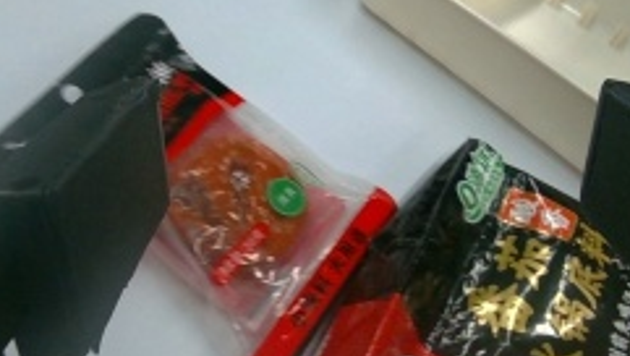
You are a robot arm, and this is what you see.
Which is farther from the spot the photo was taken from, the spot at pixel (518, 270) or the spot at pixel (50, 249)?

It would be the spot at pixel (518, 270).

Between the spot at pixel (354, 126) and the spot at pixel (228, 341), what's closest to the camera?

That's the spot at pixel (228, 341).

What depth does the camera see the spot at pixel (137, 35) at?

Depth: 0.260 m.

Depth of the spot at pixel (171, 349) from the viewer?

Approximately 0.214 m.

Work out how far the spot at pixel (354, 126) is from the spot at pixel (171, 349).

Around 0.142 m, point to point.

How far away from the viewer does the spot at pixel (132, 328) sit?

Its depth is about 0.217 m.

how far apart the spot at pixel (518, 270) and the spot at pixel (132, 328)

About 0.152 m.

